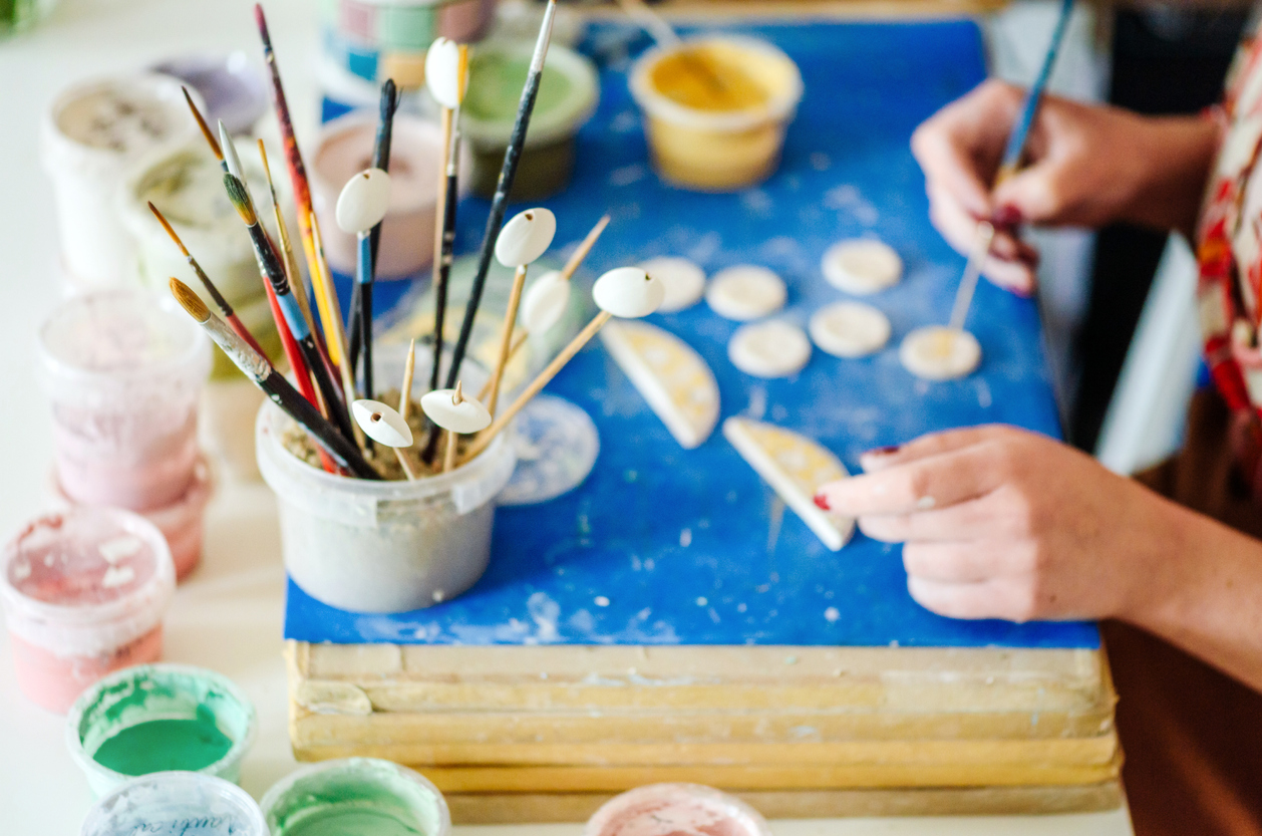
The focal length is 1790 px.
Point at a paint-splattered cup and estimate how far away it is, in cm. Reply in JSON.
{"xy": [160, 725], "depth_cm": 83.3}
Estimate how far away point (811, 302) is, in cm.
109.8
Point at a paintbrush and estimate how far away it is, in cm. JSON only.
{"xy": [376, 230], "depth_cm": 81.9}
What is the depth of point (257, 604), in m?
0.94
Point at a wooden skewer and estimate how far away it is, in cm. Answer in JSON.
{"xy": [538, 384], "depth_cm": 81.5}
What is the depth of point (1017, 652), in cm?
87.0
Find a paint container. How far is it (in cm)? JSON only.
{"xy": [382, 519], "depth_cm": 82.4}
